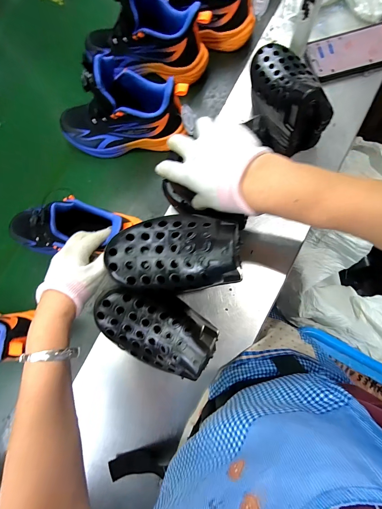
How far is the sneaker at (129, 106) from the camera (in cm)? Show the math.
Edge pixels: (59, 118), (182, 118)
Real size across the view ≈ 20.9 cm
Size in the image = 182 - 59 = 123 px
Focal length ≈ 250 px
Distance from the camera = focal length × real size / size in the image = 250 × 20.9 / 123 = 42.5 cm
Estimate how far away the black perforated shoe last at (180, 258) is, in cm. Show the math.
Edge pixels: (104, 256), (238, 251)
Real size across the view ≈ 13.5 cm
Size in the image = √((238 - 104)² + (256 - 251)²) = 134 px
Distance from the camera = focal length × real size / size in the image = 250 × 13.5 / 134 = 25.2 cm
